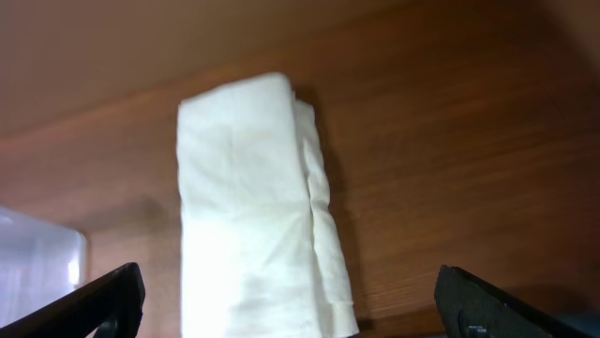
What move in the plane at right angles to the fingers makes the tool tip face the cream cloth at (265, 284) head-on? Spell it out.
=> thirty-two millimetres to the left, one hundred fifty-eight millimetres down
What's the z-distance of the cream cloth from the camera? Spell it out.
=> two hundred ninety-nine millimetres
